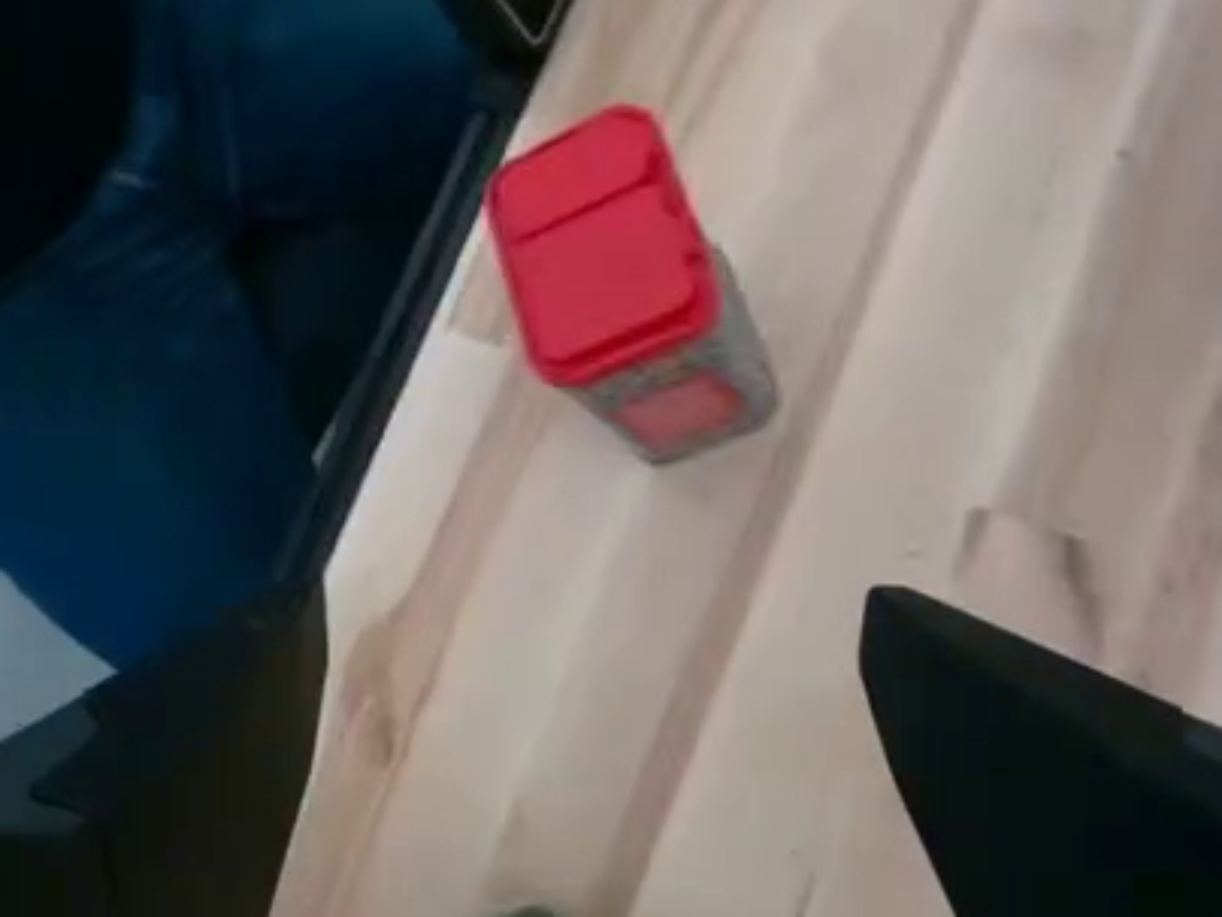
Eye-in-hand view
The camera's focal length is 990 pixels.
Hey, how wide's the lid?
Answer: 1.8 inches
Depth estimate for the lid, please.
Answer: 9.1 inches
